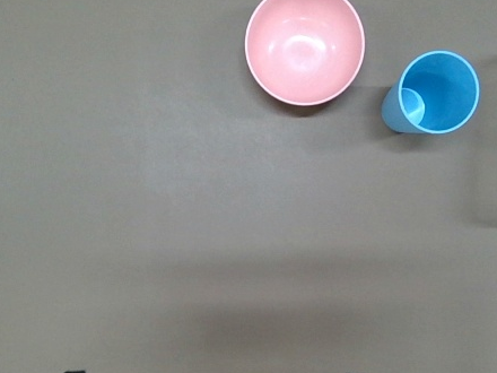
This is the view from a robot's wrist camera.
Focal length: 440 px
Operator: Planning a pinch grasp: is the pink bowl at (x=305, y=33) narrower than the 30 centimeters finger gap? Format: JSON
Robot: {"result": true}
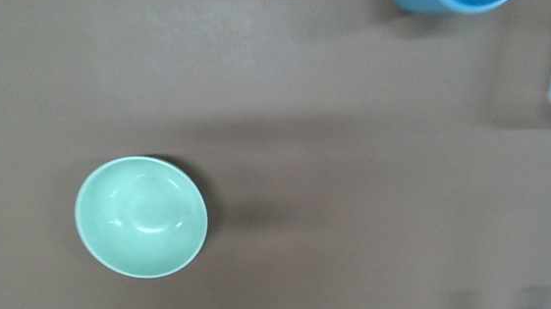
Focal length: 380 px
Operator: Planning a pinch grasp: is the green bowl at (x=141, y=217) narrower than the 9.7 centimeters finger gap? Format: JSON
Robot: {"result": false}
